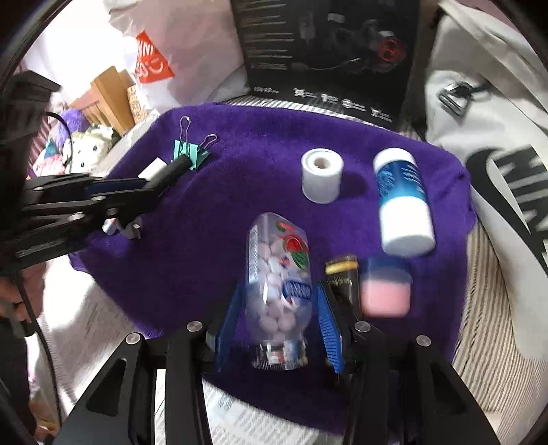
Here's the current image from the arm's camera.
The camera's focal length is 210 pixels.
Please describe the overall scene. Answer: A purple cloth-like surface holds several small items, including a clear container of pale pink pieces, white containers and teal binder clips. Black gripper fingers with blue tips reach in from the bottom, and another black mechanical arm extends from the left. Bags and a black panel are visible in the background, on and around a striped surface.
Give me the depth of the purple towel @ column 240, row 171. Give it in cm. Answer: 18.5
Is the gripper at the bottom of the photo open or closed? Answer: The gripper is partly open, with its two blue-tipped fingers set apart on either side of a clear container.
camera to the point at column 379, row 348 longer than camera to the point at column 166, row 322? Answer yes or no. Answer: no
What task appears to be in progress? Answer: Picking up or placing a small container
